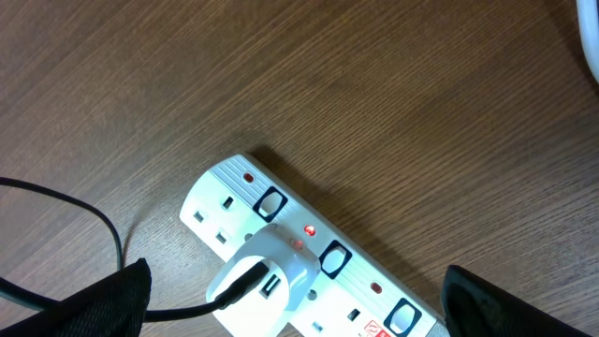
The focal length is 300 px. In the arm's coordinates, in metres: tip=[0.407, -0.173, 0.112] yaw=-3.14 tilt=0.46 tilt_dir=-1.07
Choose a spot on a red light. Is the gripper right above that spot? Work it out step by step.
Red light: pixel (311, 230)
Spot straight below the gripper: (337, 213)
Error right in the picture ≈ -0.015 m
Error up in the picture ≈ -0.009 m
Picture right, in the arm's axes = (cos(yaw), sin(yaw)) = (cos(-3.14), sin(-3.14)) = (-1.000, -0.002)
Picture up, in the arm's axes = (-sin(yaw), cos(yaw)) = (0.002, -1.000)
Move = error right × picture right + error up × picture up = -0.015 × (-1.000, -0.002) + (-0.009) × (0.002, -1.000) = (0.015, 0.009) m
Target = tip + move = (0.407, -0.173) + (0.015, 0.009) = (0.422, -0.164) m
Length of the move = √(0.015² + 0.009²) = 0.017 m
Lined up (within 0.02 m)? 0.017 < 0.02, so yes
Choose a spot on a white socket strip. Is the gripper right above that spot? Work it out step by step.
White socket strip: pixel (343, 309)
Spot straight below the gripper: (337, 213)
Error right in the picture ≈ 0.008 m
Error up in the picture ≈ -0.056 m
Picture right, in the arm's axes = (cos(yaw), sin(yaw)) = (cos(-3.14), sin(-3.14)) = (-1.000, -0.002)
Picture up, in the arm's axes = (-sin(yaw), cos(yaw)) = (0.002, -1.000)
Move = error right × picture right + error up × picture up = 0.008 × (-1.000, -0.002) + (-0.056) × (0.002, -1.000) = (-0.008, 0.056) m
Target = tip + move = (0.407, -0.173) + (-0.008, 0.056) = (0.399, -0.117) m
Length of the move = √((-0.008)² + 0.056²) = 0.057 m
Lined up (within 0.02 m)? 0.057 ≥ 0.02, so no
